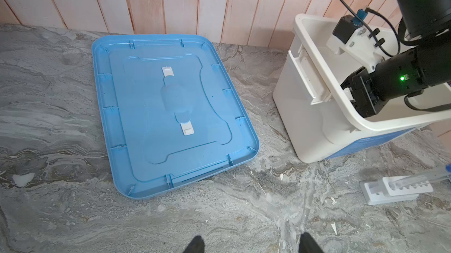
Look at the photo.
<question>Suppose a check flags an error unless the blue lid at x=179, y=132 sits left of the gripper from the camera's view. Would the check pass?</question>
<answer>yes</answer>
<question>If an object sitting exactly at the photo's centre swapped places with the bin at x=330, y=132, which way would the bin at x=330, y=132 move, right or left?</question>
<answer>left</answer>
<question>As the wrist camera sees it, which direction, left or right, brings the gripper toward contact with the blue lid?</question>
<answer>left</answer>
